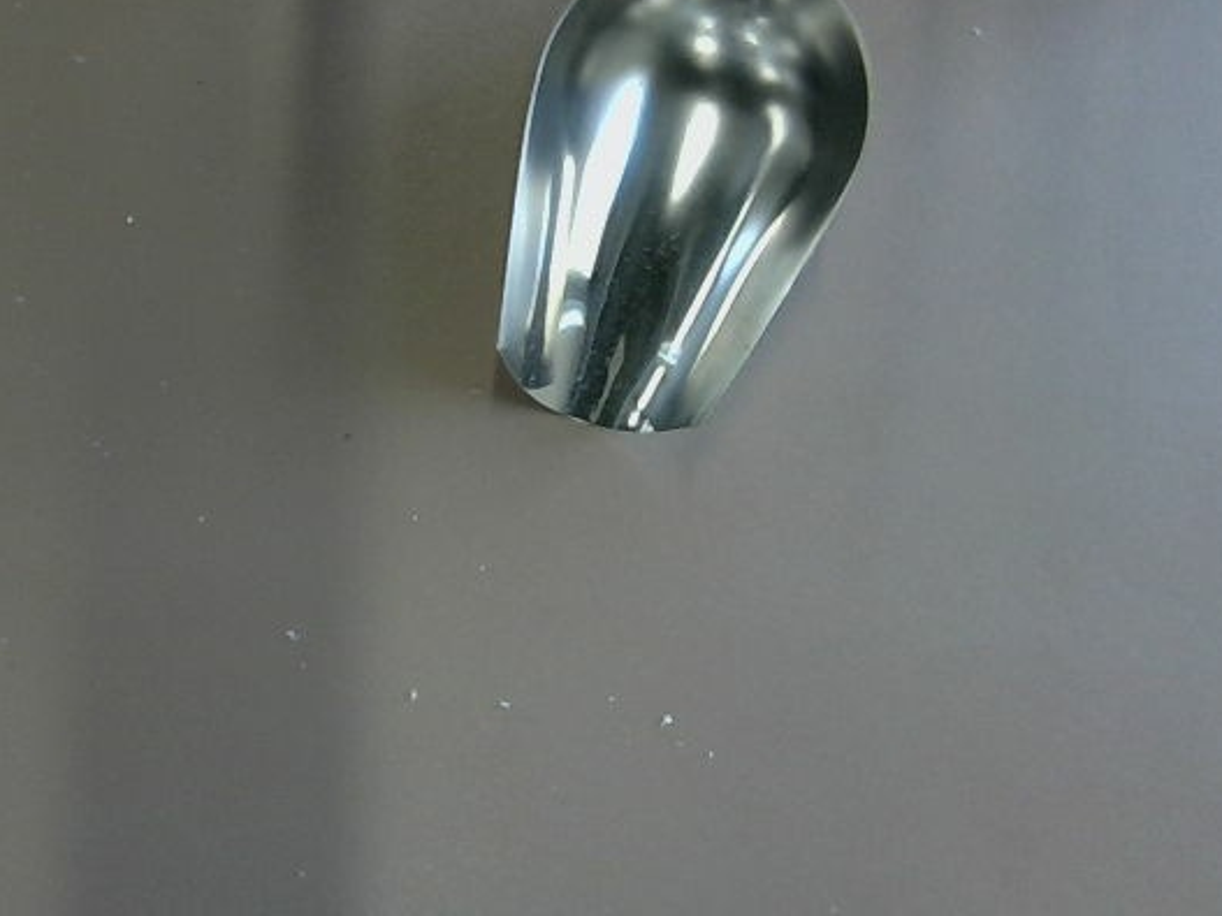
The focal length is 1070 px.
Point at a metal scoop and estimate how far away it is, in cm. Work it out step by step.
Pixel: (701, 93)
Edge pixels: (542, 70), (859, 149)
Size in the image = sqrt((859 - 542)**2 + (149 - 70)**2) = 327 px
Actual size ~ 9.4 cm
Distance = focal length * actual size / size in the image = 1070 * 9.4 / 327 = 30.8 cm
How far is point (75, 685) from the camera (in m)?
0.334
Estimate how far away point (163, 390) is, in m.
0.338
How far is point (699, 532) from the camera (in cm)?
34.2
